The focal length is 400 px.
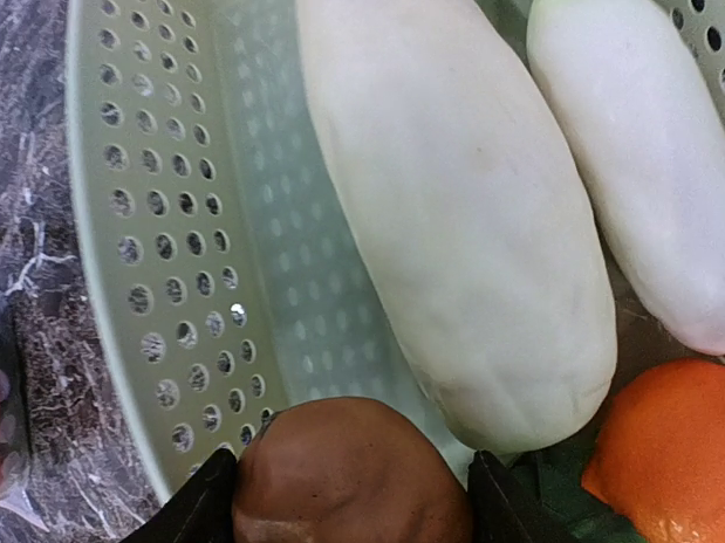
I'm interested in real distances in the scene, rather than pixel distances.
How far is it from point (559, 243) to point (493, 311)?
22 mm

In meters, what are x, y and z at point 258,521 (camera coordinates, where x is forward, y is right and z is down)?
(0.069, -0.021, 0.051)

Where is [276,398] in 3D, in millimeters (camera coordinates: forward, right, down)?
(164, -36, 54)

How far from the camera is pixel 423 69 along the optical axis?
85 millimetres

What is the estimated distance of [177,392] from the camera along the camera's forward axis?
0.112 metres

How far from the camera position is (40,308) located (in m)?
0.223

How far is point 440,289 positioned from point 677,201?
71mm

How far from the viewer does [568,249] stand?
0.085 metres

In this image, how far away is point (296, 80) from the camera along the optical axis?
0.513 ft

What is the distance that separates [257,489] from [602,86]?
130 millimetres

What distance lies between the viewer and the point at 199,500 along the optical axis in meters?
0.068

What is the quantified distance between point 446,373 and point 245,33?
168mm

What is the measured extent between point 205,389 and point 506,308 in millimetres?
98

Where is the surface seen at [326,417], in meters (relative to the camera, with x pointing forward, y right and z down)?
(0.083, -0.008, 0.032)

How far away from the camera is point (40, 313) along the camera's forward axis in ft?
0.734

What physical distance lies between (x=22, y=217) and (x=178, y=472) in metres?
0.248

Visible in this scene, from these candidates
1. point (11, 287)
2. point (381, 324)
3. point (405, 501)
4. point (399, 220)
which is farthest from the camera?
point (11, 287)

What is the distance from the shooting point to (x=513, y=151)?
8.4 cm

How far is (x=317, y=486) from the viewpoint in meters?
0.071

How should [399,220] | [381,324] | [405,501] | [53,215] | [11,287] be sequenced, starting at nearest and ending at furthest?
[405,501]
[399,220]
[381,324]
[53,215]
[11,287]

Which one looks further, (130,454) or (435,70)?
(130,454)

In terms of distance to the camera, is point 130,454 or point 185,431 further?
point 130,454

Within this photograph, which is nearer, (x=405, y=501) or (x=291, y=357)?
(x=405, y=501)
